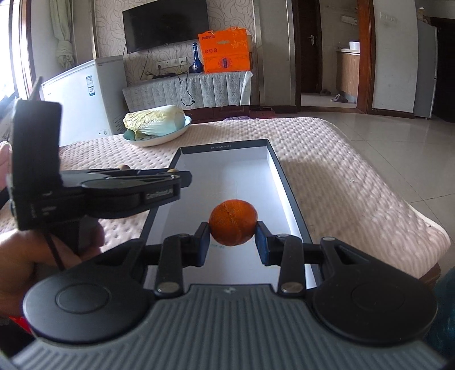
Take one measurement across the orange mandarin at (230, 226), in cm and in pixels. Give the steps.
Physical size: about 3.2 cm
Edge pixels: (225, 245), (239, 200)
Apparent size = sqrt((239 - 225)^2 + (245 - 200)^2) = 47 px
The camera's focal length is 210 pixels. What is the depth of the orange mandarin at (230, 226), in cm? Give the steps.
Depth = focal length * physical size / apparent size = 210 * 3.2 / 47 = 14.3 cm
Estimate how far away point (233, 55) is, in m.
1.552
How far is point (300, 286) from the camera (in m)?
0.056
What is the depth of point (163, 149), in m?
0.496
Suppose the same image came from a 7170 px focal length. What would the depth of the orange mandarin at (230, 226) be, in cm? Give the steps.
Depth = focal length * physical size / apparent size = 7170 * 3.2 / 47 = 488.2 cm
